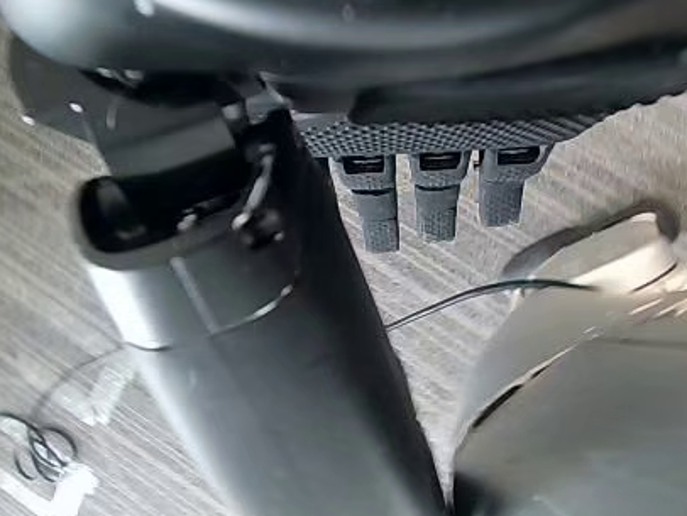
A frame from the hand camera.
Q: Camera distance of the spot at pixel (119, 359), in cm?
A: 75.8 cm
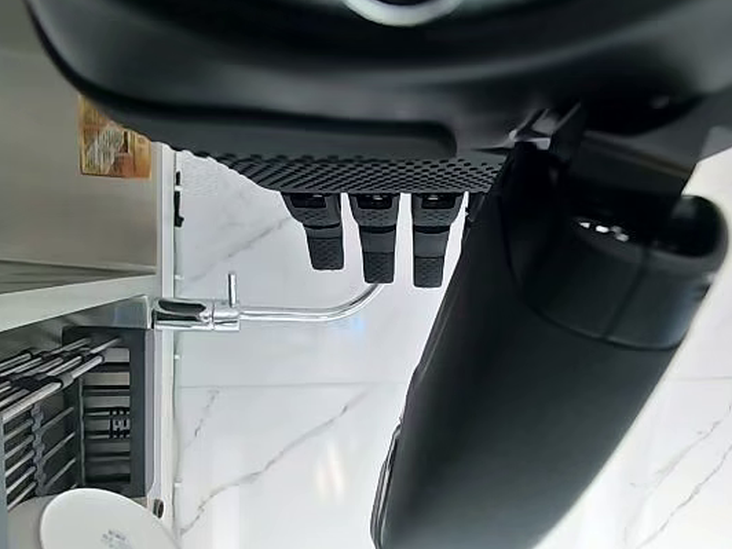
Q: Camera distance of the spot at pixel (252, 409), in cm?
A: 69.1 cm
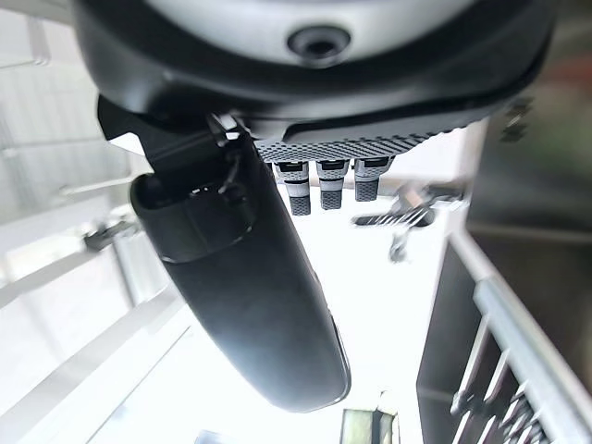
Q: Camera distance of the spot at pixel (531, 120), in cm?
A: 28.9 cm
